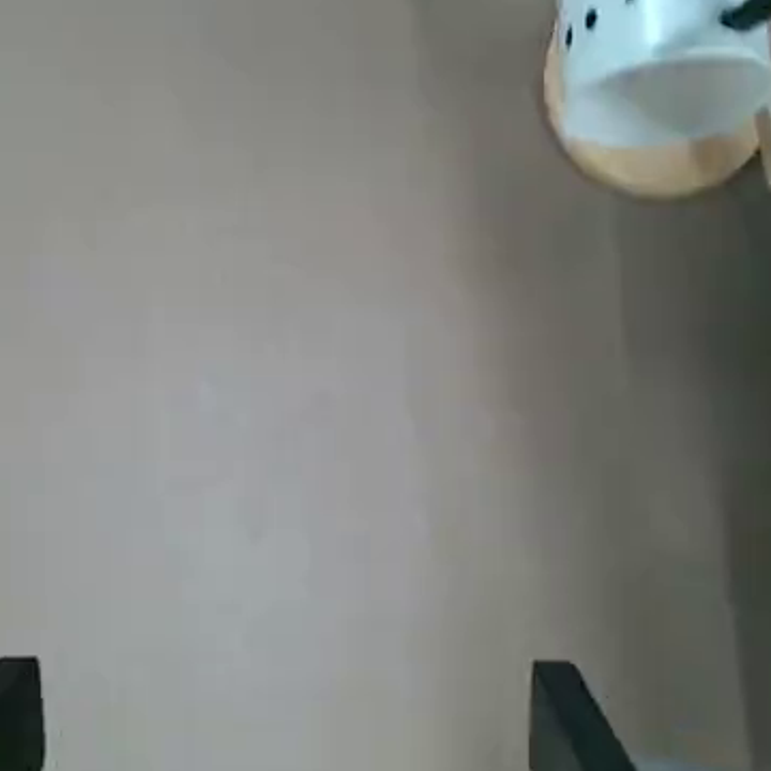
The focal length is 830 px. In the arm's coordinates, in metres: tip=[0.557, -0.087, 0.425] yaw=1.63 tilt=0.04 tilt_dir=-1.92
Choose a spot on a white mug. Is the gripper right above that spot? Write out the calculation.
White mug: pixel (662, 63)
Spot straight below the gripper: (357, 407)
Offset right in the image ≈ 0.132 m
Offset up in the image ≈ 0.167 m
Image right, in the arm's axes = (cos(yaw), sin(yaw)) = (cos(1.63), sin(1.63)) = (-0.059, 0.998)
Image up, in the arm's axes = (-sin(yaw), cos(yaw)) = (-0.998, -0.059)
Move = offset right · image right + offset up · image up = 0.132 · (-0.059, 0.998) + 0.167 · (-0.998, -0.059) = (-0.174, 0.122) m
New position = tip + move = (0.557, -0.087) + (-0.174, 0.122) = (0.383, 0.035) m
Length of the move = √((-0.174)² + 0.122²) = 0.213 m
Lined up (within 0.02 m)? 0.213 ≥ 0.02, so no
